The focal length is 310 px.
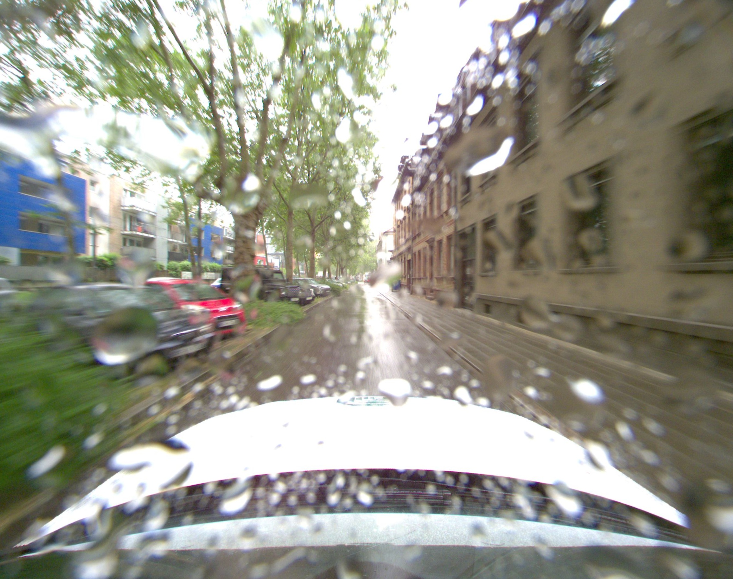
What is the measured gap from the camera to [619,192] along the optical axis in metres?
5.46

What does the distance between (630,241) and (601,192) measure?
1.38 metres

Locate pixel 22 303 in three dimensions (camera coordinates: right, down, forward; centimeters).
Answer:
(-305, 12, 271)

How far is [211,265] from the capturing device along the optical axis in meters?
47.9

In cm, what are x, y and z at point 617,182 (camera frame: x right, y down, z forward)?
(433, -184, 548)

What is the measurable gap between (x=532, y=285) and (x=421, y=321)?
3858 millimetres

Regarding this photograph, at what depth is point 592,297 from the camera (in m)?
6.17

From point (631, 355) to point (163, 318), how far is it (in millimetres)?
7920

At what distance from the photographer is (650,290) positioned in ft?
16.2

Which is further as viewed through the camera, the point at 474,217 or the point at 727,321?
the point at 474,217

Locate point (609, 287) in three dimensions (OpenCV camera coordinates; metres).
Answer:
(4.32, -0.04, 5.73)

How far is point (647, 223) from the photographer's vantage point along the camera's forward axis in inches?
194

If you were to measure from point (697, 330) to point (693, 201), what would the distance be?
1.75 metres

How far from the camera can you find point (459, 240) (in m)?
14.6

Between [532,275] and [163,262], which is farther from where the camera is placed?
[163,262]

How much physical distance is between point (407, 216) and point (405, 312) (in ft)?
58.9

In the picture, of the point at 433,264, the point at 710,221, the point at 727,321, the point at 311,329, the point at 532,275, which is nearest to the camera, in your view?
the point at 727,321

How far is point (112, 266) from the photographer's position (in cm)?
2825

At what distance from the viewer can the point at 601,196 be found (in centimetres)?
613

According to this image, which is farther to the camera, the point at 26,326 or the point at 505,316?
the point at 505,316

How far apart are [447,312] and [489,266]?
105 inches

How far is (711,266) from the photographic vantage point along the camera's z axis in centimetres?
401

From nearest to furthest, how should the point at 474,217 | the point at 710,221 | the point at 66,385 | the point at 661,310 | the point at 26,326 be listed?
the point at 66,385 < the point at 26,326 < the point at 710,221 < the point at 661,310 < the point at 474,217
